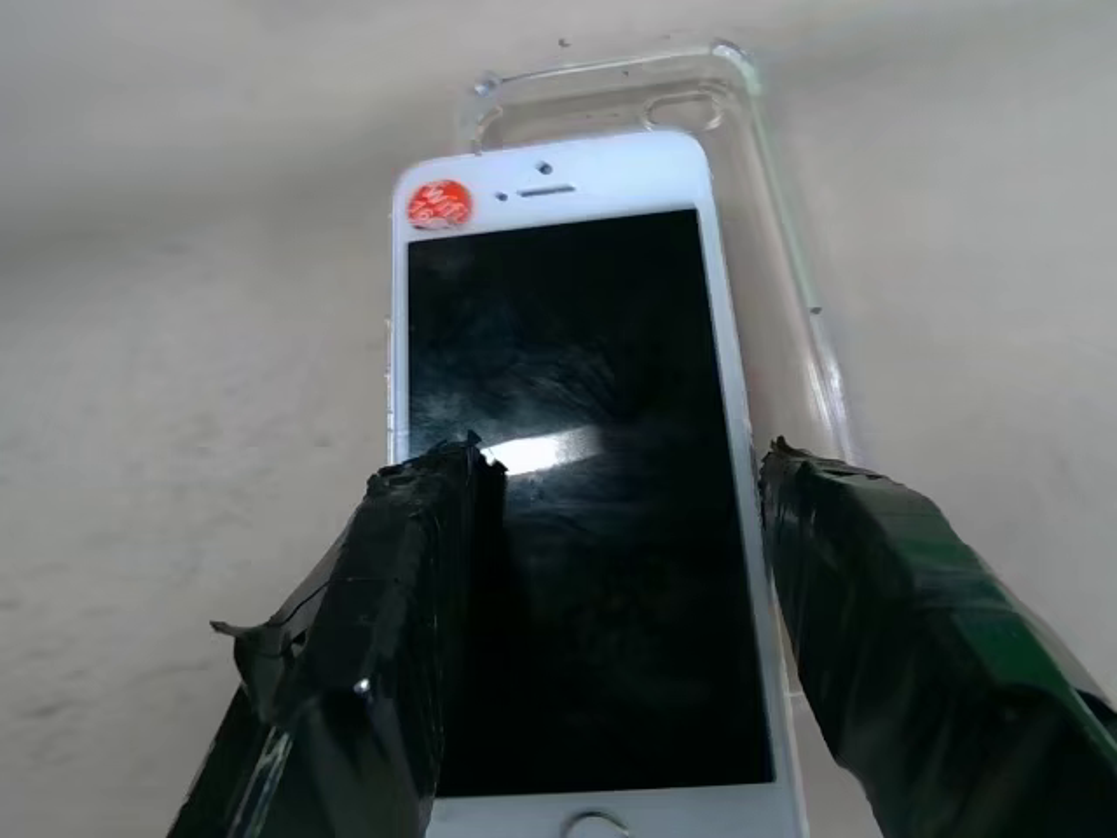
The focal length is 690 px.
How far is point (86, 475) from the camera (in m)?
0.121
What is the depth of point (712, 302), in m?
0.110
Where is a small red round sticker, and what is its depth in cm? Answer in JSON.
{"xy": [438, 205], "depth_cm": 12.1}
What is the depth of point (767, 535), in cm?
9.8
